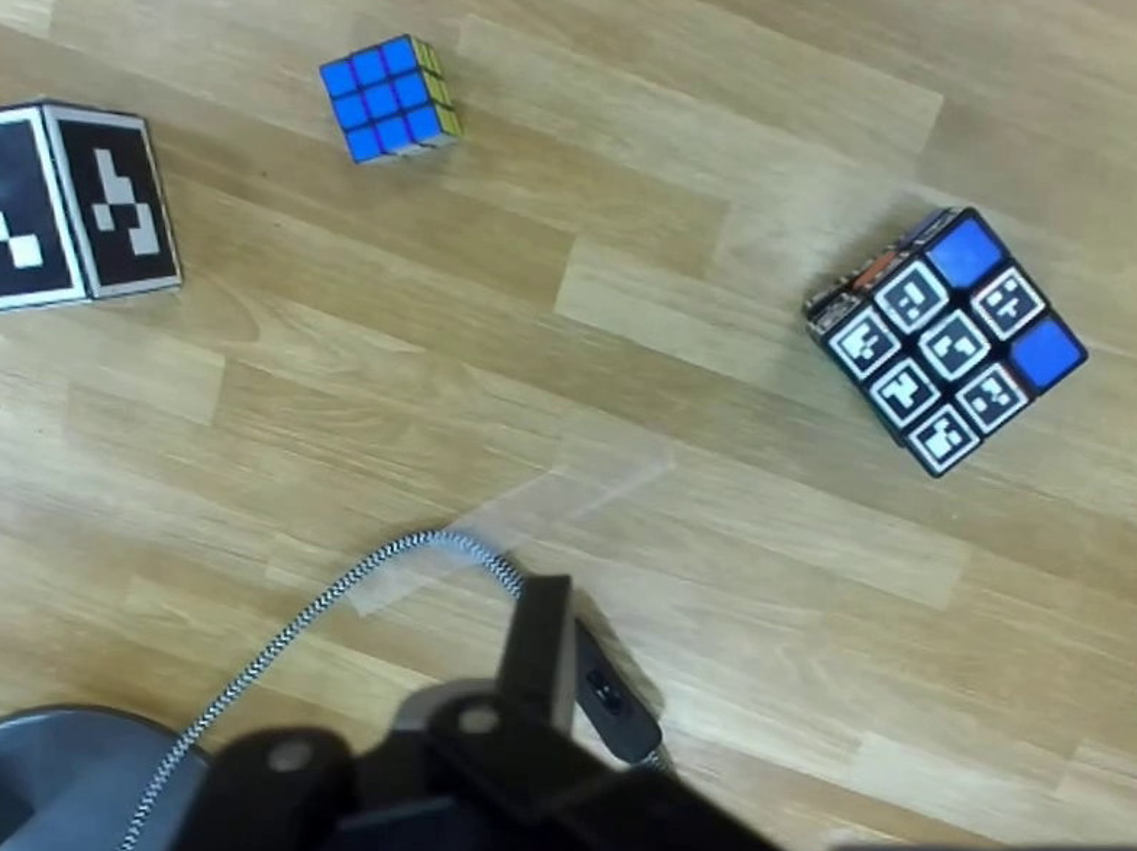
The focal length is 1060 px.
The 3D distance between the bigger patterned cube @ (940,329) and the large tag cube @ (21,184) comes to 0.258m.
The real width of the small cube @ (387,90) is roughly 0.033m.
